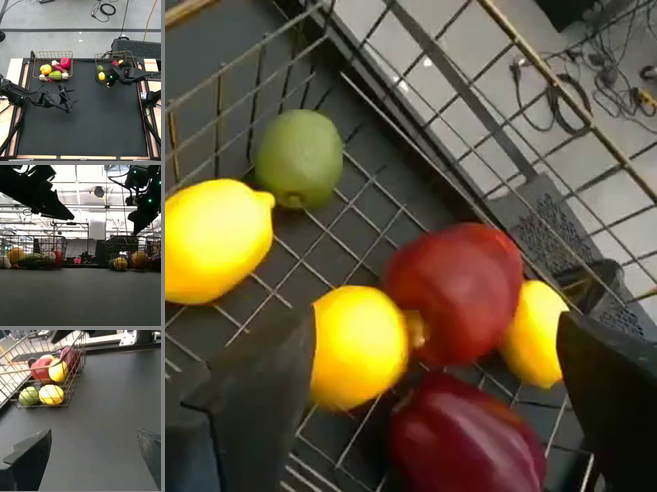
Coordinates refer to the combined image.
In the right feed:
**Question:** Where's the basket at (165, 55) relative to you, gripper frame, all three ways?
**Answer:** Left: 14.9 cm, up: 7.1 cm, forward: 18.7 cm.

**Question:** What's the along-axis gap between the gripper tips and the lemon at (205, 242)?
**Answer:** 8.9 cm.

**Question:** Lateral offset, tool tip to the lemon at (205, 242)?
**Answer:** Left: 9.7 cm.

